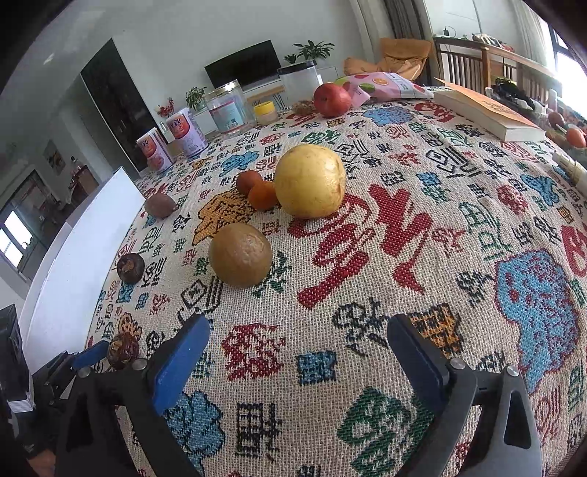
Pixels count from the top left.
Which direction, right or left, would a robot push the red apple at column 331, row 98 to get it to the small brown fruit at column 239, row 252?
left
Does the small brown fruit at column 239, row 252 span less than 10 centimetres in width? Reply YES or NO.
YES
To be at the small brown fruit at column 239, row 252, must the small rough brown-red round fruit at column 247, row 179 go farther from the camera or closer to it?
closer
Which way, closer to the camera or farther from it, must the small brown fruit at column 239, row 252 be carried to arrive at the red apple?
farther
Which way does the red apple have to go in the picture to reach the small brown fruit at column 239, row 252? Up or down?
down
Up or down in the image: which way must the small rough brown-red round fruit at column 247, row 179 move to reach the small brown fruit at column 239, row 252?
down
